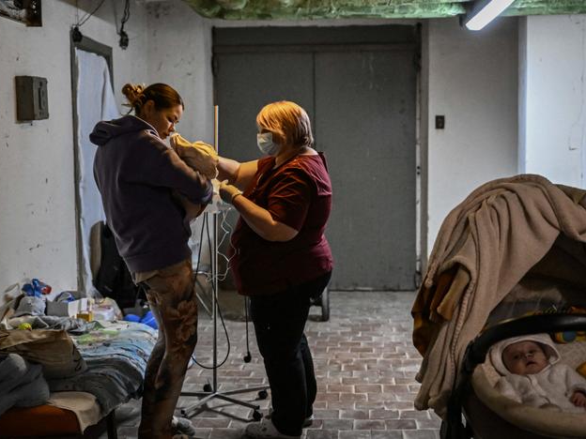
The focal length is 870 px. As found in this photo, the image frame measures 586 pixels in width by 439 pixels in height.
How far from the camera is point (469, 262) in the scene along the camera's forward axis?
309 centimetres

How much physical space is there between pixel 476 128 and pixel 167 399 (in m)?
4.59

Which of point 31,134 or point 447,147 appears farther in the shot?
point 447,147

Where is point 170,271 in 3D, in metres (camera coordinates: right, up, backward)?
(-0.49, -0.21, -3.46)

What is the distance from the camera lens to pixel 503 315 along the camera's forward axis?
132 inches

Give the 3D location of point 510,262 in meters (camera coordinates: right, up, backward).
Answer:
(0.79, -0.16, -3.18)

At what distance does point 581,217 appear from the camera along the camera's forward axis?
315 cm

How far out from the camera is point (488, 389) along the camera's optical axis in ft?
9.34

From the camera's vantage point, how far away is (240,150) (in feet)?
25.4

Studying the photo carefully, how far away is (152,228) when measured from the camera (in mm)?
3386

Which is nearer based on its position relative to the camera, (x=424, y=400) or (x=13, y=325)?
(x=424, y=400)

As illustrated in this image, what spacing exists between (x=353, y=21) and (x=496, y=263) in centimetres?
479

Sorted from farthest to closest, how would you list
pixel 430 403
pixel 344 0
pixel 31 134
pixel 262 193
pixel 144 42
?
pixel 144 42 → pixel 344 0 → pixel 31 134 → pixel 262 193 → pixel 430 403

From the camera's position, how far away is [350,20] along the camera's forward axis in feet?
24.8

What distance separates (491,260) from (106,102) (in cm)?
372

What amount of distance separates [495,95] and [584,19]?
3.25ft

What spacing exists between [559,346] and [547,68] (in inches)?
163

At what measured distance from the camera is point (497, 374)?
3038 millimetres

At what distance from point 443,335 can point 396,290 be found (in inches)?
184

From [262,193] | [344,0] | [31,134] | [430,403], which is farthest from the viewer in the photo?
[344,0]

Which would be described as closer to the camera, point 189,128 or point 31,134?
point 31,134

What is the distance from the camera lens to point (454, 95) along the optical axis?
735 cm

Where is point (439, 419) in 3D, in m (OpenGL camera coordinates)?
(0.72, -0.99, -4.29)
